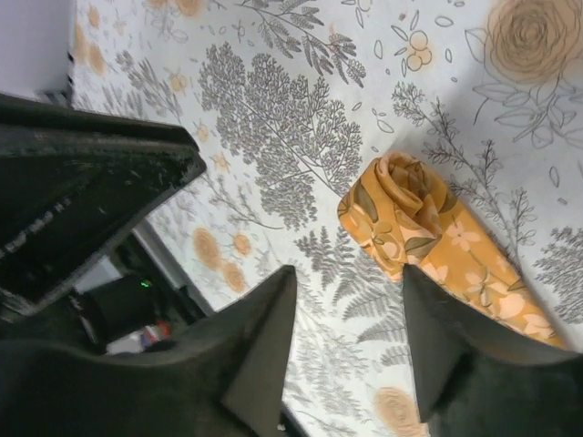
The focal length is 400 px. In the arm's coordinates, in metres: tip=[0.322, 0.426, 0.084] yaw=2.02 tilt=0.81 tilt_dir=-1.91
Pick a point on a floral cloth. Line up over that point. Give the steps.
Floral cloth: pixel (404, 218)
Spot straight below the gripper: (405, 237)
Gap right in the picture ≈ -0.001 m
Gap up in the picture ≈ 0.008 m
Picture right, in the arm's axes = (cos(yaw), sin(yaw)) = (cos(2.02), sin(2.02)) = (-0.434, 0.901)
Picture up, in the arm's axes = (-sin(yaw), cos(yaw)) = (-0.901, -0.434)
Move = gap right · picture right + gap up · picture up = -0.001 · (-0.434, 0.901) + 0.008 · (-0.901, -0.434) = (-0.007, -0.004) m
Target = tip + move = (0.322, 0.426) + (-0.007, -0.004) = (0.315, 0.422) m
Distance to move = √((-0.007)² + (-0.004)²) = 0.008 m
Lined up before the move (within 0.02 m)? 0.008 < 0.02, so yes
